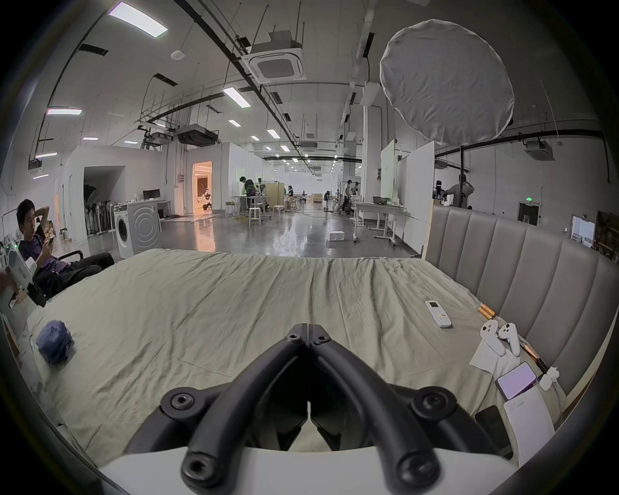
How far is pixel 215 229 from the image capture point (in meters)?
4.31

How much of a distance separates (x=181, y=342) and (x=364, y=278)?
0.72 m

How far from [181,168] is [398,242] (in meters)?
8.22

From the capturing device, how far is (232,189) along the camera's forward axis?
21.870 ft

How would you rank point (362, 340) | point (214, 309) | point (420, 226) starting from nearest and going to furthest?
point (362, 340), point (214, 309), point (420, 226)

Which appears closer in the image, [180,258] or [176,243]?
[180,258]

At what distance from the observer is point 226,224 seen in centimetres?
493.4

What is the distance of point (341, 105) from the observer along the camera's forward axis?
547.6 cm

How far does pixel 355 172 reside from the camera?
270.67 inches

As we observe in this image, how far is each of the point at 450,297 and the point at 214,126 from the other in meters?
8.59

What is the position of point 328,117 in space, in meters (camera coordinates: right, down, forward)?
(0.766, -5.303, 6.228)

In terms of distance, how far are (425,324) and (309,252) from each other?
2.35 metres

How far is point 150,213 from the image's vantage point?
6.467ft

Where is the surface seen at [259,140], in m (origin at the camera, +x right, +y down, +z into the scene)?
(-2.253, -4.736, 7.032)

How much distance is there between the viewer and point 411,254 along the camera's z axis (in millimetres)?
2669

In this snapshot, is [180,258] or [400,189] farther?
[400,189]

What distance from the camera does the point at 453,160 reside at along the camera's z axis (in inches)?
261.02

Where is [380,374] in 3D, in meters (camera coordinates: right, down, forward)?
(0.150, 0.272, 0.311)

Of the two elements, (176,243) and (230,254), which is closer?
(230,254)

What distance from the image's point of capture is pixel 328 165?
6.89 metres

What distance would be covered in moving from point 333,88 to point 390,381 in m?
7.34

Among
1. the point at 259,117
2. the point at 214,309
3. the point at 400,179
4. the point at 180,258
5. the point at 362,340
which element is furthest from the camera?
the point at 259,117

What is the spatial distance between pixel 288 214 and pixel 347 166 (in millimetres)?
3108
